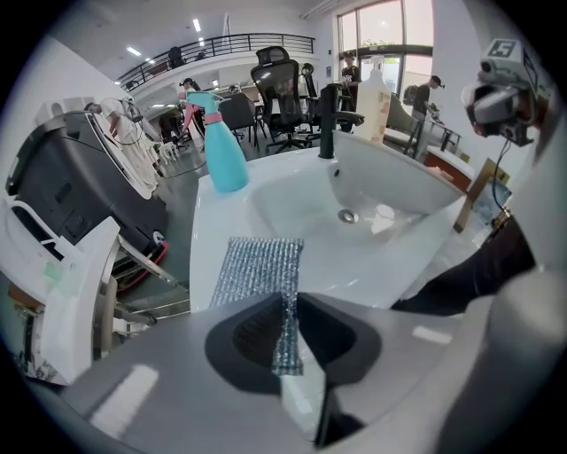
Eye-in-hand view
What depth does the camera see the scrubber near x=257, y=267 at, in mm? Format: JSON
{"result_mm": 137}
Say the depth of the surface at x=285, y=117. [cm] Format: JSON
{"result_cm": 116.0}
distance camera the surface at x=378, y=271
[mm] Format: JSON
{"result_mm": 138}
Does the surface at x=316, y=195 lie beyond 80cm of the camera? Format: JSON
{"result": false}
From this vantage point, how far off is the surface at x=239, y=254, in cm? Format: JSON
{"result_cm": 14.5}
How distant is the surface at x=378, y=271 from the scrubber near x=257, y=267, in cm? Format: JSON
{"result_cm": 14.2}
